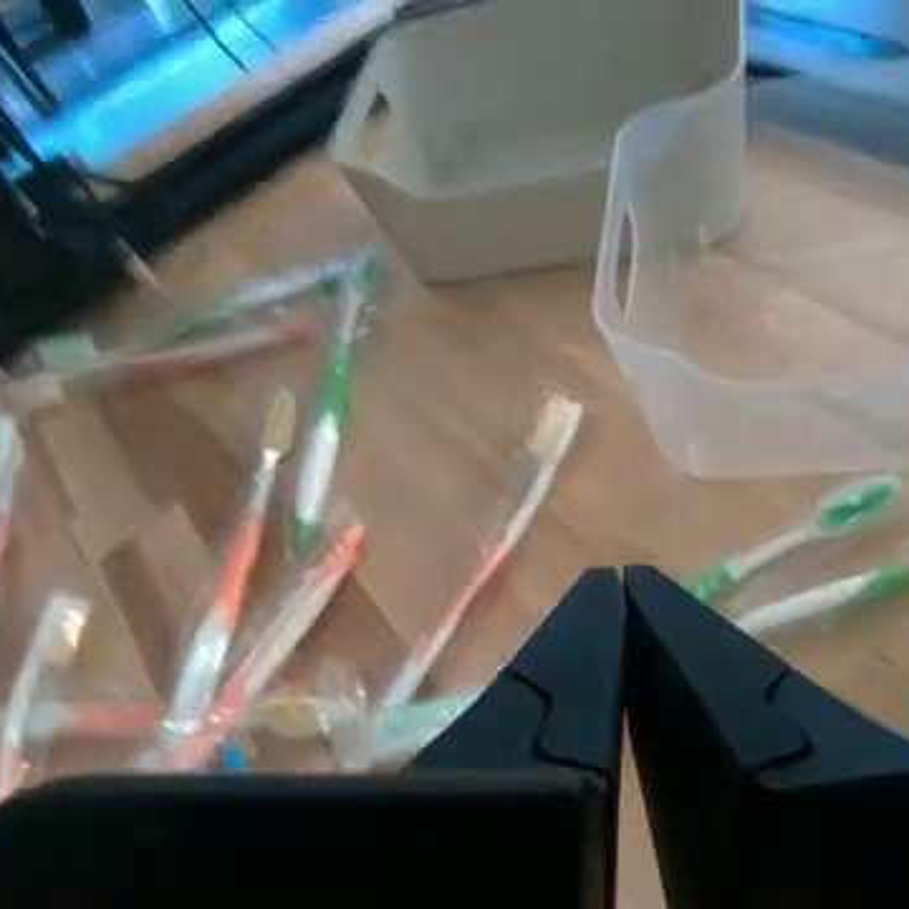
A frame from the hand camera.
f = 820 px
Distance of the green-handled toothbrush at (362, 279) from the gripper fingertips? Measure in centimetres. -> 37.8
